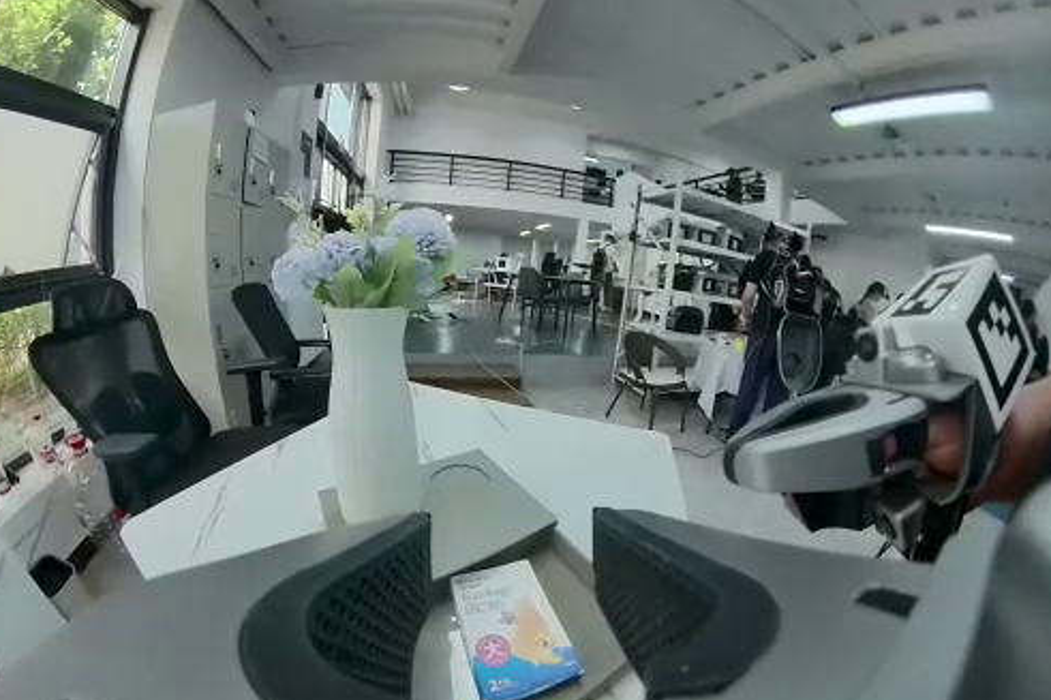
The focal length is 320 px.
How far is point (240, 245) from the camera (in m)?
1.37
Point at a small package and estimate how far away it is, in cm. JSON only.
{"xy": [521, 651], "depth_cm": 22.6}
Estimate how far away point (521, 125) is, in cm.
464.8
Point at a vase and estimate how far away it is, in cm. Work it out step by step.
Location: (377, 474)
Opposite edges: (328, 416), (411, 408)
Size in pixels = √((411 − 328)² + (416 − 408)²) = 83 px
True size ≈ 8.1 cm
Depth = focal length × true size / size in pixels = 320 × 8.1 / 83 = 31.2 cm
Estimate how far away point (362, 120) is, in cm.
490.2
